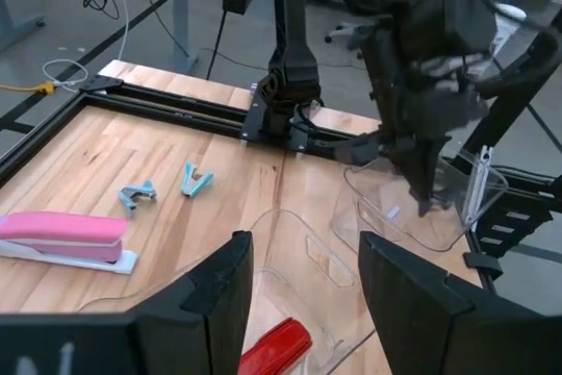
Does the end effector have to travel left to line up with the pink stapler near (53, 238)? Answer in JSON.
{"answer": true}
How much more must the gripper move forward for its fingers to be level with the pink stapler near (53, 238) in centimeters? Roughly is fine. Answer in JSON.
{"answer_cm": 23}
